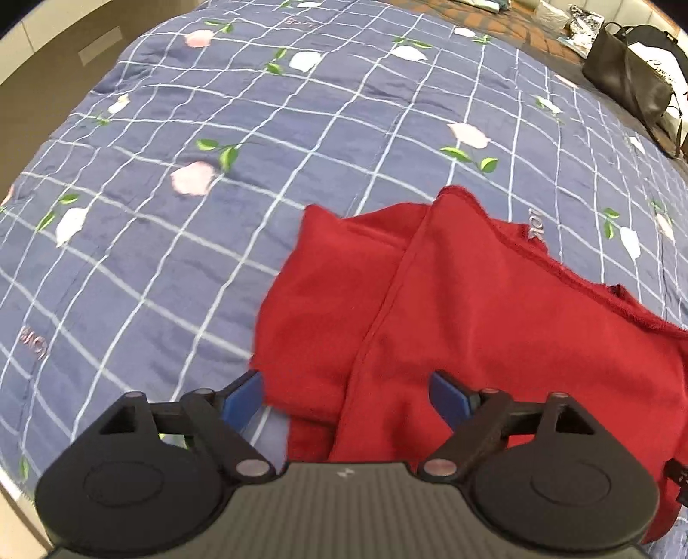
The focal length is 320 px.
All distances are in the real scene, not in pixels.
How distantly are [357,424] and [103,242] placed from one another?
28.5cm

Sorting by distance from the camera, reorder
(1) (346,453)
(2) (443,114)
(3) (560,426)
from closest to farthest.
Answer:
(3) (560,426), (1) (346,453), (2) (443,114)

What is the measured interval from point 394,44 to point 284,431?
551 millimetres

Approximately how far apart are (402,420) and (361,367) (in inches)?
1.71

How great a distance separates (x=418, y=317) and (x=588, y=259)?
24.4 cm

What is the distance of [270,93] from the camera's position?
33.5 cm

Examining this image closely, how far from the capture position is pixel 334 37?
0.39 metres

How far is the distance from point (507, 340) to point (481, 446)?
0.17m

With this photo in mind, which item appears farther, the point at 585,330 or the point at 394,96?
the point at 394,96

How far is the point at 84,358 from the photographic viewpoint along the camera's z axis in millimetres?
198

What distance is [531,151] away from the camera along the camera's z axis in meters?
0.33

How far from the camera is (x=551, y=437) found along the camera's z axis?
62 millimetres

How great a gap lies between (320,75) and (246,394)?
408mm

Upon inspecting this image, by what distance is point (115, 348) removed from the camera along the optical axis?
207 millimetres

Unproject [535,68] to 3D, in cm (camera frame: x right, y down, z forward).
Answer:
(37.7, -46.1, 42.7)

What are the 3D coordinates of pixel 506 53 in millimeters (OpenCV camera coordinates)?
(311, -477, 425)

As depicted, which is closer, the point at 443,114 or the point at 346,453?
the point at 346,453

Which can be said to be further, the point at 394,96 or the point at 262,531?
the point at 394,96

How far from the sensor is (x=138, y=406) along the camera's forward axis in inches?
3.06

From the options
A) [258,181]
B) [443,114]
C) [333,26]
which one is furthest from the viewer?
[333,26]

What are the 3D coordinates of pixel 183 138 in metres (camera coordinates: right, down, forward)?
(-0.189, -0.185, 0.300)

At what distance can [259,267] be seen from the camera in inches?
9.65

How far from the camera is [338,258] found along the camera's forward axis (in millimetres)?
220
